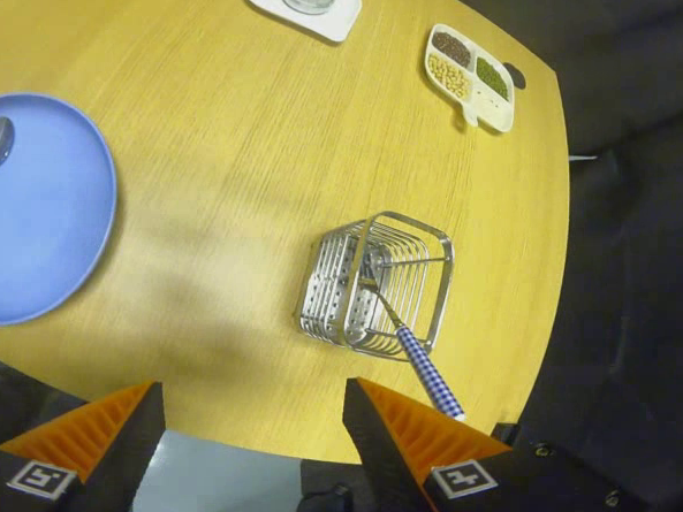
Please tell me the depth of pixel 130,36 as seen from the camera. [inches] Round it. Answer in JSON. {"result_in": 11}
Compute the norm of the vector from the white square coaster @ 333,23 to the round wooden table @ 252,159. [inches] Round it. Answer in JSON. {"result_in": 9}
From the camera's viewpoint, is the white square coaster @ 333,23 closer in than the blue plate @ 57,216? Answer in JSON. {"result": false}
